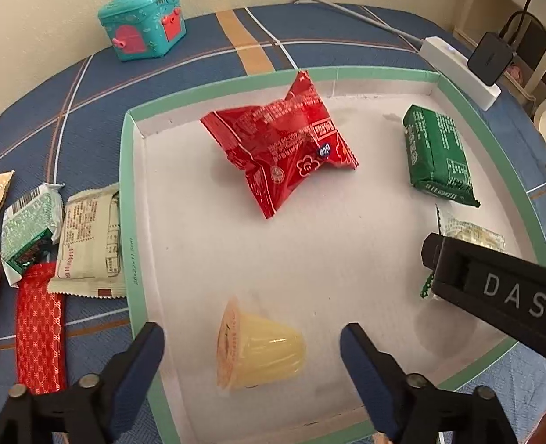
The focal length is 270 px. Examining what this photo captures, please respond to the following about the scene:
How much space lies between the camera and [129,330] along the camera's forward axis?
13.4 centimetres

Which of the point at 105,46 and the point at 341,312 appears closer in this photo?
the point at 341,312

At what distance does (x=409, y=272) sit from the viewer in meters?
0.150

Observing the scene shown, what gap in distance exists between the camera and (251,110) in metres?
0.135

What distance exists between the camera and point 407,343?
132 millimetres

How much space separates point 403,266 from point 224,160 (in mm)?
136

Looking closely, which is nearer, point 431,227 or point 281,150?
point 281,150

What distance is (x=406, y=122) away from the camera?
7.40 inches

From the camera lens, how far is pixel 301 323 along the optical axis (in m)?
0.137

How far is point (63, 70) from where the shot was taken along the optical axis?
0.881ft

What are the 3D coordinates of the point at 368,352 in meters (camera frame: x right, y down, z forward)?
(0.034, 0.044, 0.082)

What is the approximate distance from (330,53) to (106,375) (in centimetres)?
30.9

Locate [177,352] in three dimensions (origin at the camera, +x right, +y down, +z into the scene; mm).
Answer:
(-52, 71, 128)

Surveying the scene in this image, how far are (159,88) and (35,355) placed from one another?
24.5 cm

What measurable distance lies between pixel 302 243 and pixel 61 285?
0.499 feet

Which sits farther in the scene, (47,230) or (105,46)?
(105,46)

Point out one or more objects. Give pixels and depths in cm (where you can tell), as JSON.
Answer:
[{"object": "red snack bag", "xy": [282, 142], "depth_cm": 13.5}, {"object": "wrapped round cracker", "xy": [471, 237]}, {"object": "green packet", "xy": [438, 156], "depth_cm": 15.7}, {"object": "yellow jelly cup", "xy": [260, 351], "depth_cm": 10.9}, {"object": "teal toy box", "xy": [142, 22]}]

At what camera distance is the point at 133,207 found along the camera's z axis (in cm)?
14.6
